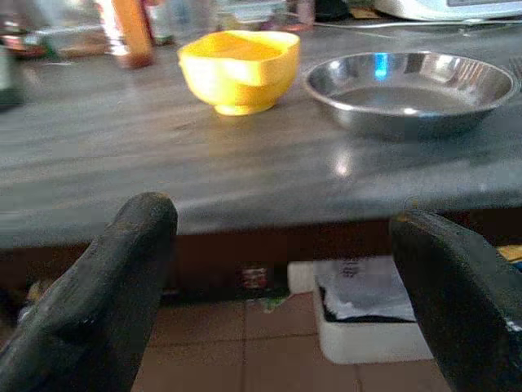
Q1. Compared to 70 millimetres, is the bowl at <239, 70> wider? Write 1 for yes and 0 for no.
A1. 1

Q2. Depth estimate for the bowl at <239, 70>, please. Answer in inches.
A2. 9.8

